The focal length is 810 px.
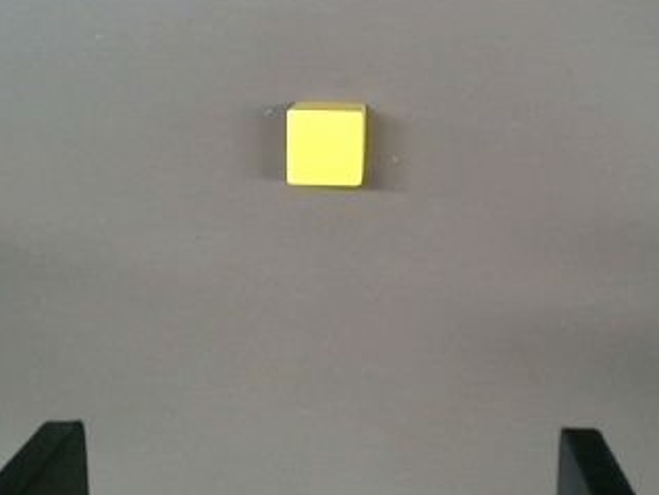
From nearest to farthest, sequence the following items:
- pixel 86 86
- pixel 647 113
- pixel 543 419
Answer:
pixel 647 113 < pixel 86 86 < pixel 543 419

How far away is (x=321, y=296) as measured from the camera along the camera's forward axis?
1.983 ft

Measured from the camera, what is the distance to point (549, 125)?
21.66 inches

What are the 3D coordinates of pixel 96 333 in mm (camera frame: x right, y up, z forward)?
(-175, -63, 631)

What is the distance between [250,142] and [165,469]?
0.884ft

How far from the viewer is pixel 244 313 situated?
0.614 m

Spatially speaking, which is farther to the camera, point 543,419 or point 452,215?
point 543,419

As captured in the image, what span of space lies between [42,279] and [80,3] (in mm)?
208

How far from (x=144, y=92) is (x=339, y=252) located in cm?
18.1

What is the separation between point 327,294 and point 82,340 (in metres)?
0.191

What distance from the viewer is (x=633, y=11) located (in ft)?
1.710

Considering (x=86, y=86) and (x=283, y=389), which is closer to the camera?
(x=86, y=86)

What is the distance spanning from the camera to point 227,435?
0.645m

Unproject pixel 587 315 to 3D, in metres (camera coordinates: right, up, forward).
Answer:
(0.190, -0.049, 0.588)

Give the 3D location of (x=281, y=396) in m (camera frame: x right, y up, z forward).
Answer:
(-0.035, -0.111, 0.631)

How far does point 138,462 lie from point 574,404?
0.340m

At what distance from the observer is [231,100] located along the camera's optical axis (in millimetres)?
568

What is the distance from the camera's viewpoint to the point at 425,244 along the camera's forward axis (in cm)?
58.5

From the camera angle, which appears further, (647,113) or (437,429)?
(437,429)

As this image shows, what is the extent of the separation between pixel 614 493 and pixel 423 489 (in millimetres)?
543

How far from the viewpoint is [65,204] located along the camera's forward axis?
23.74 inches

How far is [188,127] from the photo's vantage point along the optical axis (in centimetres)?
57.7

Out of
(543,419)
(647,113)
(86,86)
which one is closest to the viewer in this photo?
(647,113)
